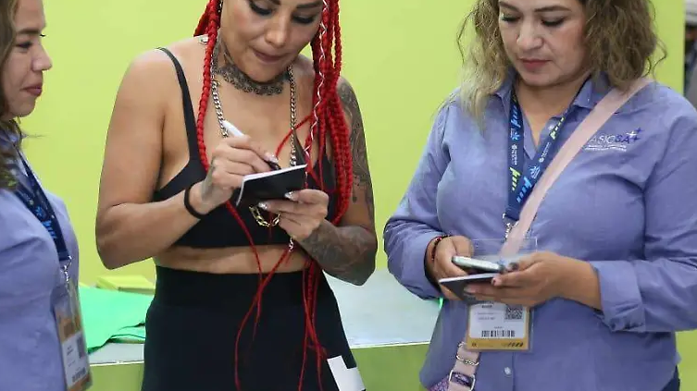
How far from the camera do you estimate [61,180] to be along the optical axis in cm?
387

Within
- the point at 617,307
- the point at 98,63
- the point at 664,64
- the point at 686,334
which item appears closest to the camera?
the point at 617,307

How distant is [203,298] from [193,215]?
0.54 feet

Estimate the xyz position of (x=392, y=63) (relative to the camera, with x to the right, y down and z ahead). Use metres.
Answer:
(0.16, -0.50, 4.19)

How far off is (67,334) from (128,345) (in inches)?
29.1

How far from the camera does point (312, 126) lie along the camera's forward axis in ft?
6.29

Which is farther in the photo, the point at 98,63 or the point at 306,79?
the point at 98,63

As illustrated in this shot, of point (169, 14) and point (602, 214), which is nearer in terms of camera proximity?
point (602, 214)

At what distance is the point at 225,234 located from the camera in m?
1.83

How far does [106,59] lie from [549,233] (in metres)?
2.39

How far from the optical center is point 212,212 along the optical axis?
5.99 feet

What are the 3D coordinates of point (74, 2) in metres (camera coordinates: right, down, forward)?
(-0.96, -0.68, 3.80)

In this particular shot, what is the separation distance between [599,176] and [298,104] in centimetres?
53

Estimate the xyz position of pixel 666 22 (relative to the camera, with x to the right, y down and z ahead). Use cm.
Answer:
(129, -70, 454)

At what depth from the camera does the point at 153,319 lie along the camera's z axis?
1895 mm

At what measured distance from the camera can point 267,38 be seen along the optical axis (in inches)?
70.8

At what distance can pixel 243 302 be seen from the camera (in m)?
1.84

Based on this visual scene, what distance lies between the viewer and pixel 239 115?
74.1 inches

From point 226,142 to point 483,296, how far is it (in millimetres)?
509

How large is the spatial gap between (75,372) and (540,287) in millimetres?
759

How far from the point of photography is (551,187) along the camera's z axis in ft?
6.13

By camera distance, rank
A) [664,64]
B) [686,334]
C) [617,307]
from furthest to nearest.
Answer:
[664,64] → [686,334] → [617,307]

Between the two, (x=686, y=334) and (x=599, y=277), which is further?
(x=686, y=334)
